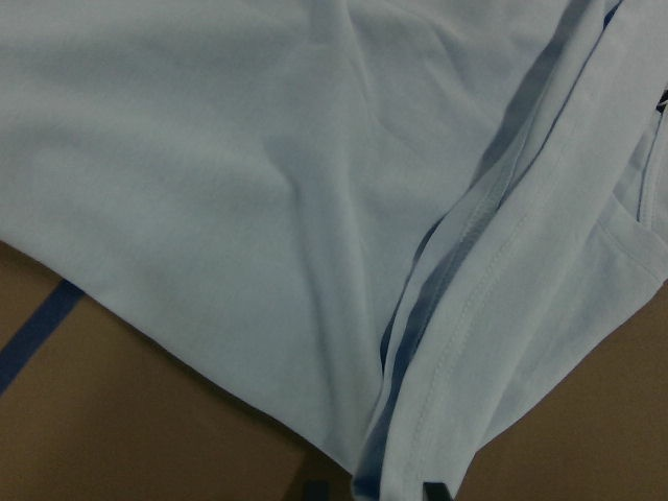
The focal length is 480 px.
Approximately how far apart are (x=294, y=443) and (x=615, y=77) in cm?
23.4

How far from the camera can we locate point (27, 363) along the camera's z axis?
169 mm

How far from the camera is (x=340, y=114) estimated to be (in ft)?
0.687

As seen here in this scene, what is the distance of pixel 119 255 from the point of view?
7.10 inches

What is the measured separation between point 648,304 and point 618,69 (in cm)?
12.0

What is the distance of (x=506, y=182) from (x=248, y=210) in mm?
118

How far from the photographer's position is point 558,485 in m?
0.207

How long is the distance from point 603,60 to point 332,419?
22.0cm

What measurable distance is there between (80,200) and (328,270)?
0.098 meters

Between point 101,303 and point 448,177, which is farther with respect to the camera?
point 448,177

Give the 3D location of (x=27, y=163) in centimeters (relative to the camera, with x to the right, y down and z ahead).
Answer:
(-11.4, -3.2, 17.9)

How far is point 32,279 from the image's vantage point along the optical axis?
0.575 ft

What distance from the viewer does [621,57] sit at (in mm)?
248

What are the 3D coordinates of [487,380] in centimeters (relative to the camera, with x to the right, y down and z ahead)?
(6.5, 5.6, 20.4)

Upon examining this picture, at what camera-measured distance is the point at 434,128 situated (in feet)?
0.732

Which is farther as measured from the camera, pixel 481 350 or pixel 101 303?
pixel 481 350

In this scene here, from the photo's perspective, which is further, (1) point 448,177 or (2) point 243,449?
(1) point 448,177

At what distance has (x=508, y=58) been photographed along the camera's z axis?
0.786ft

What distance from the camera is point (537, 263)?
0.717 ft

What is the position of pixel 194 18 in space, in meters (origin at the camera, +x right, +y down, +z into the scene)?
(-0.059, -0.097, 0.204)

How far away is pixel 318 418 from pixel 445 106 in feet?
0.491
